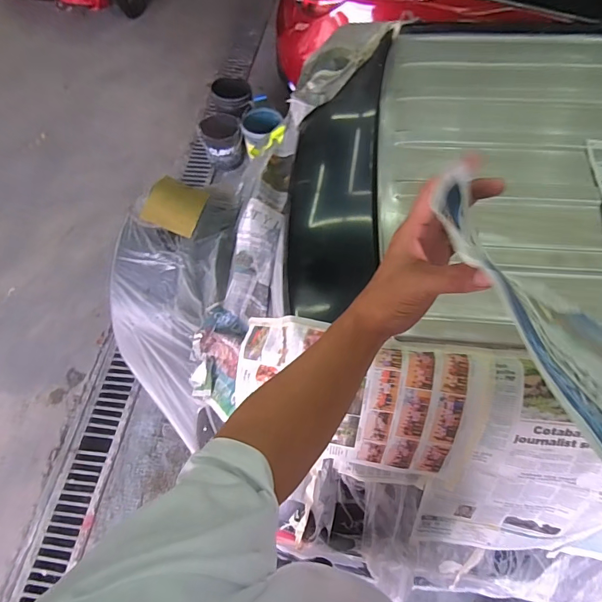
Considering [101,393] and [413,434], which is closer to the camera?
[413,434]

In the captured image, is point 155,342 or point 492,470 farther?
point 155,342

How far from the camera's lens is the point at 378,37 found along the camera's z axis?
1.123 metres

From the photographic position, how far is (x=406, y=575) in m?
0.856

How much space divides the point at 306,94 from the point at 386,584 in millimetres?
1173

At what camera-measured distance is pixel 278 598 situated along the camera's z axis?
232 millimetres

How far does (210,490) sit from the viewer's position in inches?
11.16

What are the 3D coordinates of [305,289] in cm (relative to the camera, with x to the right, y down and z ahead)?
(0.9, -1.7, 70.2)

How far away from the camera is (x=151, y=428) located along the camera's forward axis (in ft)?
6.907

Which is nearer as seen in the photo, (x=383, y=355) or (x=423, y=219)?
(x=423, y=219)

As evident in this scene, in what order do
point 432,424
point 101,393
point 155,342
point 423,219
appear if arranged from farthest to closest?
1. point 101,393
2. point 155,342
3. point 432,424
4. point 423,219

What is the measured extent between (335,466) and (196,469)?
0.464 metres

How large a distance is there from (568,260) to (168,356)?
0.947m

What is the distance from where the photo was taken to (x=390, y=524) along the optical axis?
30.00 inches

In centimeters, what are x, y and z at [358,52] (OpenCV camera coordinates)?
(15.0, -62.8, 107.3)

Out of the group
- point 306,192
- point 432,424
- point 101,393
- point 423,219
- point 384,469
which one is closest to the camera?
point 423,219

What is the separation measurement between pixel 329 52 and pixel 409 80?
237 millimetres

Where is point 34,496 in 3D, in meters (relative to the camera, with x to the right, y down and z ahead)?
(-1.329, 0.986, 1.939)

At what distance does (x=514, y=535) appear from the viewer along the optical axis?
72.8 cm

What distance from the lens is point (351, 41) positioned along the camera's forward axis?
1.102 metres

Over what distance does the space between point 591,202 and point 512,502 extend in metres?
0.578

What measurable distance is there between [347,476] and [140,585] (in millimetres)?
611

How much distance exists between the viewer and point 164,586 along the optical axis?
0.192 metres
